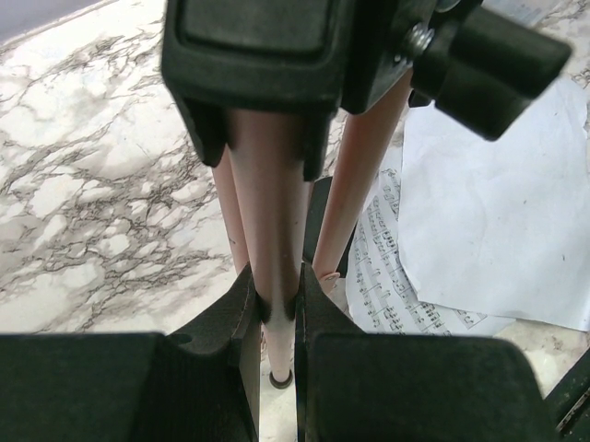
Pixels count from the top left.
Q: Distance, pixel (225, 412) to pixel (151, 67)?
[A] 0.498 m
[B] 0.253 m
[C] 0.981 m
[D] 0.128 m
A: [A] 0.498 m
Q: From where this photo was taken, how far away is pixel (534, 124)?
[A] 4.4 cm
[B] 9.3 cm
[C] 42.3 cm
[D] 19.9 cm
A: [C] 42.3 cm
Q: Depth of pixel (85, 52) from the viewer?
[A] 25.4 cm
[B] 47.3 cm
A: [B] 47.3 cm
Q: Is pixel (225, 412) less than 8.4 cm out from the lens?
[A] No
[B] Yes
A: [B] Yes
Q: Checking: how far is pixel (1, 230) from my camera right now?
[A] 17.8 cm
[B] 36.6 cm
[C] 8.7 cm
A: [B] 36.6 cm
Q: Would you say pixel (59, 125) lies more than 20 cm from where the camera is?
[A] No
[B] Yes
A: [B] Yes
